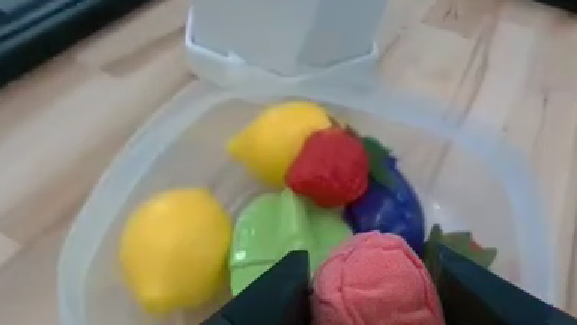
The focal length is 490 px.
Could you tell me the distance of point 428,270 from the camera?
100mm

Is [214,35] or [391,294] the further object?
[214,35]

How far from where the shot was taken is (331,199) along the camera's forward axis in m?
0.190

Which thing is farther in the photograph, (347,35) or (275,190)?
(347,35)

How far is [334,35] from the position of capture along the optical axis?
27.5 centimetres

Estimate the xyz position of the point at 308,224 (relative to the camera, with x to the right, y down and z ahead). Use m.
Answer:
(0.008, 0.024, 0.182)

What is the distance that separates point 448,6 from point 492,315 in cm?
39.7

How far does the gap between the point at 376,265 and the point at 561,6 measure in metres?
0.450

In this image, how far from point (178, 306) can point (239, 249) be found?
0.029 meters

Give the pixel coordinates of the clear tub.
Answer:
(122, 196)

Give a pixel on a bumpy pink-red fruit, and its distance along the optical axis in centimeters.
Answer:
(379, 313), 8.4 centimeters

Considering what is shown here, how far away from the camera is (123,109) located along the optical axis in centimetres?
29.1

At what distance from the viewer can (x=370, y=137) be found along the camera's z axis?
23.9cm

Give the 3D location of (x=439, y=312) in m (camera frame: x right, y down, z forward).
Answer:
(0.028, 0.028, 0.086)

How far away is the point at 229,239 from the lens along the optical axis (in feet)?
0.607

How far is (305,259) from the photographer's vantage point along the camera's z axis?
10.0cm

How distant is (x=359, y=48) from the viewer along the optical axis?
0.298 meters

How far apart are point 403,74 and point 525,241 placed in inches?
6.70

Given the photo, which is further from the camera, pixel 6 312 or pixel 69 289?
pixel 6 312
